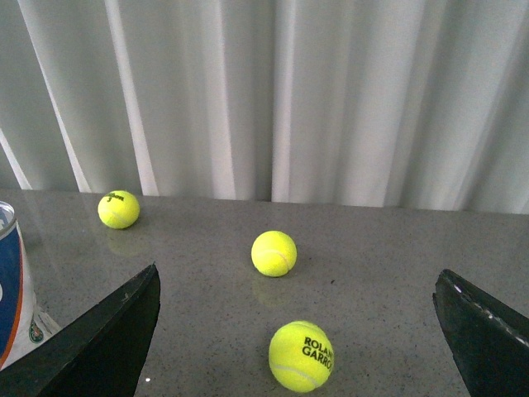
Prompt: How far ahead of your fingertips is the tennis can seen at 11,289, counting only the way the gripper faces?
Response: roughly 83 millimetres

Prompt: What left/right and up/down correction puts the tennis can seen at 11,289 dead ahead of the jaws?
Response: 177 millimetres left / 89 millimetres down

